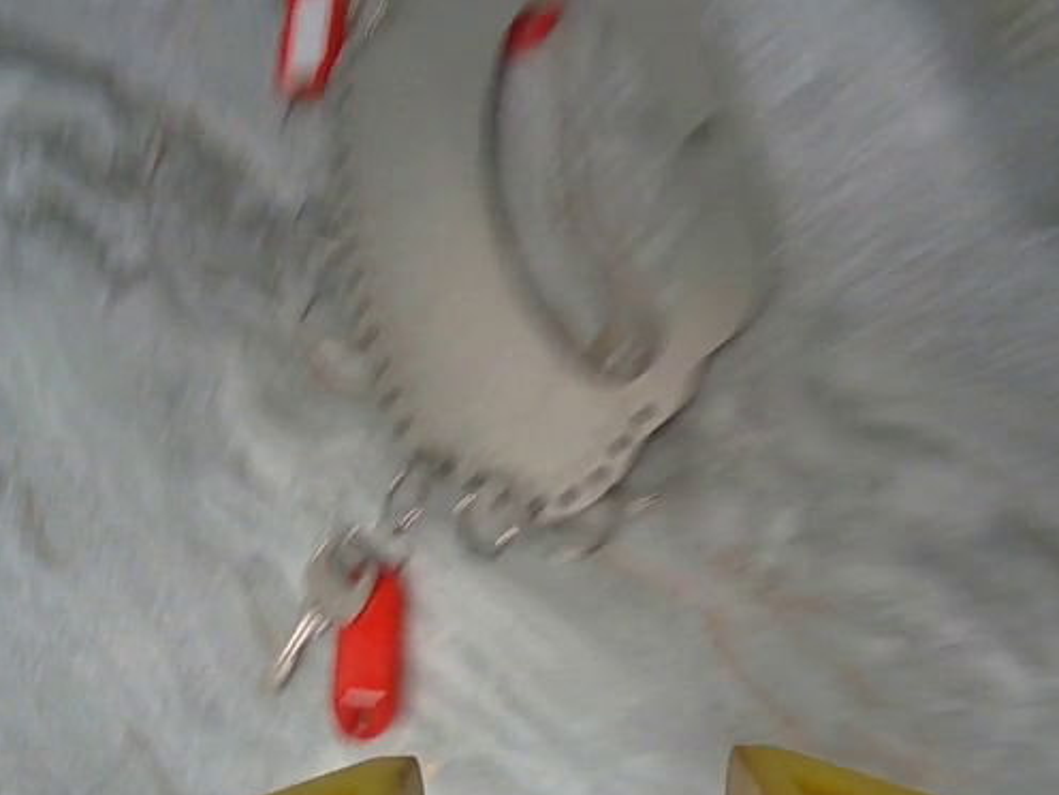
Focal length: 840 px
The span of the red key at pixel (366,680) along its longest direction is 1.6 inches.
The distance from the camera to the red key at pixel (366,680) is 9.0 inches.
